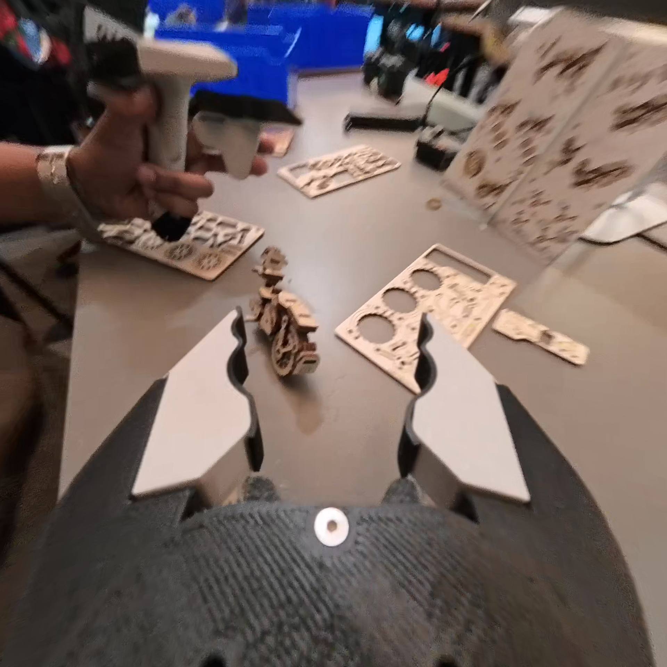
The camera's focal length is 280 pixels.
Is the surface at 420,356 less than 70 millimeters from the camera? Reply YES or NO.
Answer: NO
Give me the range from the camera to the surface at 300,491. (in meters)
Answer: 0.164 meters
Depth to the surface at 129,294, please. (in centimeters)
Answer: 25.5 centimeters
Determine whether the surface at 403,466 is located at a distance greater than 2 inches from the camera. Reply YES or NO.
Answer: YES
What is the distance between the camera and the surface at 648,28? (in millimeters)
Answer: 235 millimeters
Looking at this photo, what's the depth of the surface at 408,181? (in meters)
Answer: 0.402 meters
